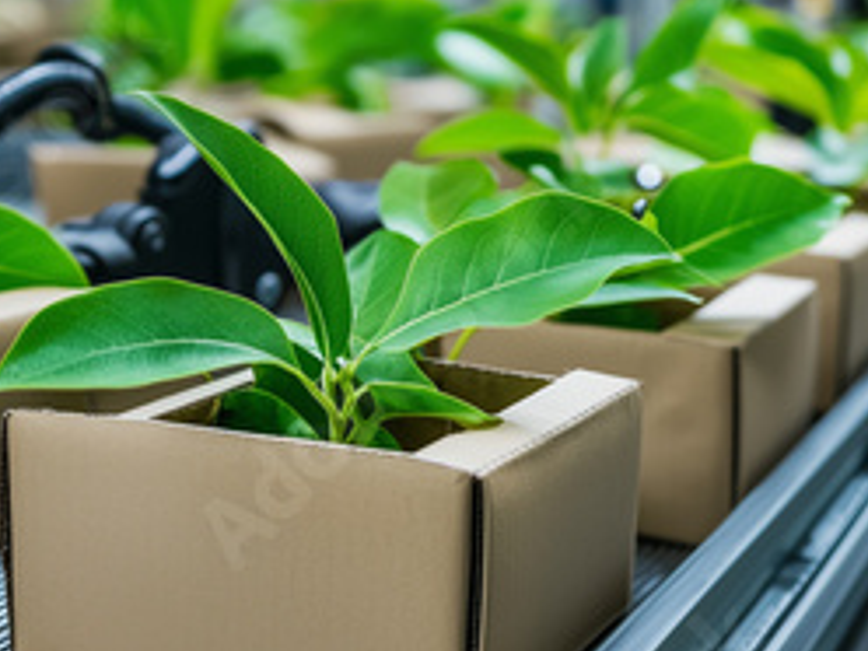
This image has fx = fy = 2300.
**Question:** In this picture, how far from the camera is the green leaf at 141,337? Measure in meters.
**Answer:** Roughly 0.754 meters.

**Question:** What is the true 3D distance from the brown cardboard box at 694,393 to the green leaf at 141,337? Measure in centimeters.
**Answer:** About 26.5 centimeters apart.

